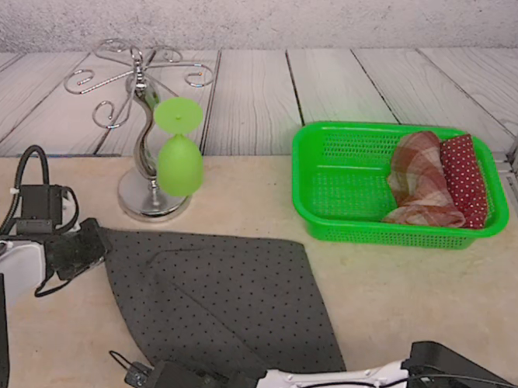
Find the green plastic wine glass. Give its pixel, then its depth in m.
(182, 166), 1.012 m
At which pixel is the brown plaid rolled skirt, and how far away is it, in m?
(418, 179), 1.062 m
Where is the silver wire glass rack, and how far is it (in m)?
(142, 198), 1.167 m
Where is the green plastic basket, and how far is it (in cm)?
(342, 192), 117.9 cm
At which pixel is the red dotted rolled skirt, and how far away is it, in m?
(463, 178), 1.071 m
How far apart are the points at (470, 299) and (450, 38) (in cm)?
46.8
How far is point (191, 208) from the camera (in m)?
1.152
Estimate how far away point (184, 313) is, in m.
0.969
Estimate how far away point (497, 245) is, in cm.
108.5
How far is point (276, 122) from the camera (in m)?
1.202
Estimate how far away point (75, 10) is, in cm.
101.8
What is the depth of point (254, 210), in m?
1.153
